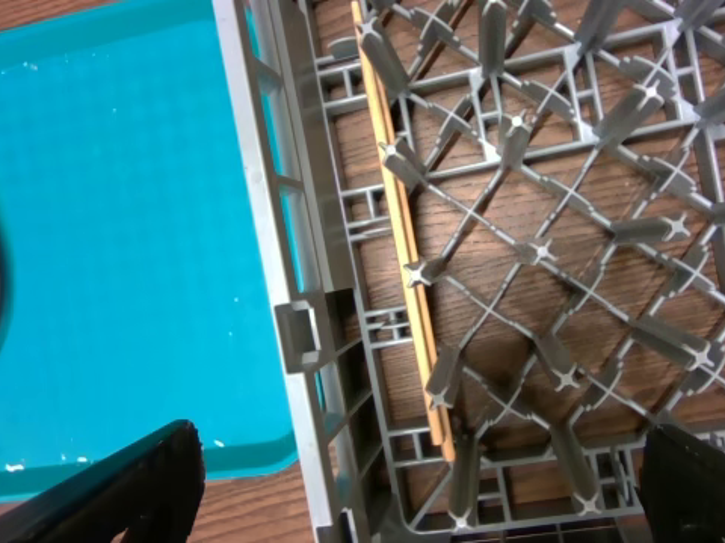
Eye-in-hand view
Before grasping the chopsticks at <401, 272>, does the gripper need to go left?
Yes
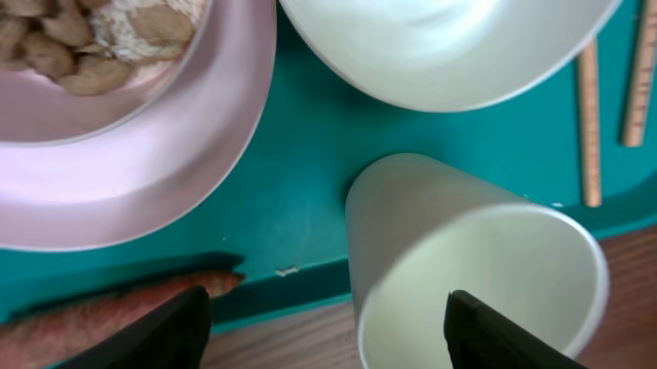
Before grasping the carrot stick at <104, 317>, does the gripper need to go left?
Yes
